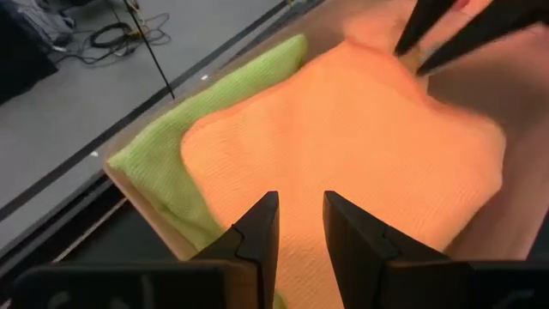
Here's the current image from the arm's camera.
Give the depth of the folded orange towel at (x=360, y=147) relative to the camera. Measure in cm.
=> 17.2 centimeters.
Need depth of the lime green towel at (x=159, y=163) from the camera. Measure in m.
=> 0.155 meters.
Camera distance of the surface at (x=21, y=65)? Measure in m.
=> 1.813 meters.
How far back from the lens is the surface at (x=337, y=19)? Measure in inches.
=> 10.0 inches.
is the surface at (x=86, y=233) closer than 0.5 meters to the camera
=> Yes.
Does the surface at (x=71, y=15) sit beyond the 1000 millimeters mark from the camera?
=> Yes.
